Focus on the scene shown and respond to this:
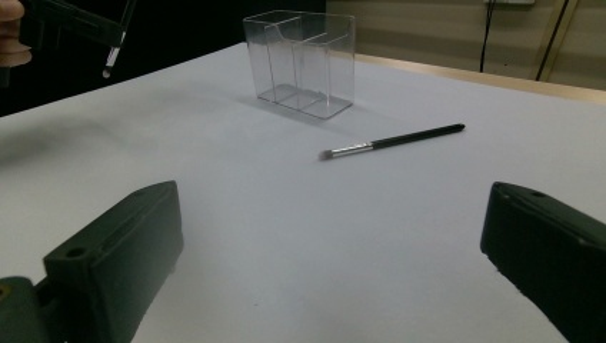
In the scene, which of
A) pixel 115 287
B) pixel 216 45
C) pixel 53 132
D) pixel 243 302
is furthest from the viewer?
pixel 216 45

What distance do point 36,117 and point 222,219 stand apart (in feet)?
1.283

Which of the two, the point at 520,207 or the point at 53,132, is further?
the point at 53,132

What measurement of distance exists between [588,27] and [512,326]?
4.716ft

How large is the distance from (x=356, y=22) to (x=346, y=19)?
1440 mm

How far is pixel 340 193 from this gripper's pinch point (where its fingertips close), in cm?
14.3

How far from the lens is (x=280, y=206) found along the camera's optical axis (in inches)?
9.75

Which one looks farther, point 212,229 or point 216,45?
point 216,45

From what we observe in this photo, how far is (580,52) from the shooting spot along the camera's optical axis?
114.5 cm

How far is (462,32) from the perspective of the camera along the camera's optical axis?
1.334m

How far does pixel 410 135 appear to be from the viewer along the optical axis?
1.000 feet

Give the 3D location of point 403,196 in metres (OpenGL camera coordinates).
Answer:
(0.080, -0.020, -0.244)

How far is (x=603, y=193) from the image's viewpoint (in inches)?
8.90

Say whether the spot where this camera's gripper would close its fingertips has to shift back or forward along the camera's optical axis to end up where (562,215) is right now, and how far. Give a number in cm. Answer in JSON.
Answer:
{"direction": "back", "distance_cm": 4.4}

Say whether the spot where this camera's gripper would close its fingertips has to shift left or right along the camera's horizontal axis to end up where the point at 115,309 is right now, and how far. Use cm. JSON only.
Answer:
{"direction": "left", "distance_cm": 4.6}

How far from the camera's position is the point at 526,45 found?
4.015ft

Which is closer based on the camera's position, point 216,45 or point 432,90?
point 432,90

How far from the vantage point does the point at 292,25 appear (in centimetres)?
37.3

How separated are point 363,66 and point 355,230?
0.350m

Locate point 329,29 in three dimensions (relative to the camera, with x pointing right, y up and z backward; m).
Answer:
(0.031, 0.163, -0.356)

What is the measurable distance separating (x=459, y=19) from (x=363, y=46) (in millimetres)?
490

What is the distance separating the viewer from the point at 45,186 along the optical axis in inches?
11.78

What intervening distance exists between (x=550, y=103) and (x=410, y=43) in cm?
130.1

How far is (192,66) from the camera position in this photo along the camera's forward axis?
58.1 centimetres

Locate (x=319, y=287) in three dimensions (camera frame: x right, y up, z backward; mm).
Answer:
(10, -70, -186)

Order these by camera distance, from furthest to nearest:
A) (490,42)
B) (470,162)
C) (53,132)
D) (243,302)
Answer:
(490,42), (53,132), (470,162), (243,302)

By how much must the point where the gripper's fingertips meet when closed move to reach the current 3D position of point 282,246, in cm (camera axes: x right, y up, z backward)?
(-2.3, -4.6, -10.2)
